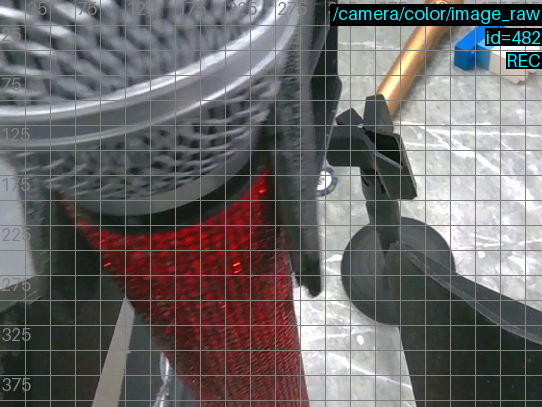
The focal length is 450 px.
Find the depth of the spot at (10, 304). Roughly 3.5 inches.
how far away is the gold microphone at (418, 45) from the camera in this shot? Roughly 21.6 inches.
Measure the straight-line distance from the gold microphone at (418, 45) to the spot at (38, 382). That's roughly 22.0 inches.
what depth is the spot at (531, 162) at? Looks like 18.2 inches.
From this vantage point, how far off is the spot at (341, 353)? Somewhere near 16.8 inches.
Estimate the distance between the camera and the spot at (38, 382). Roughly 3.7 inches from the viewpoint.
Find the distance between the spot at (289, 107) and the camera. I'd estimate 3.0 inches.
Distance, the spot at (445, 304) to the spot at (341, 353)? About 13.8 inches, straight-line.
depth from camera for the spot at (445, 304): I'd estimate 4.0 inches.
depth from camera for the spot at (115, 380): It's about 19.0 inches away.
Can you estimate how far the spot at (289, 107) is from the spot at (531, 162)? 18.5 inches or so.
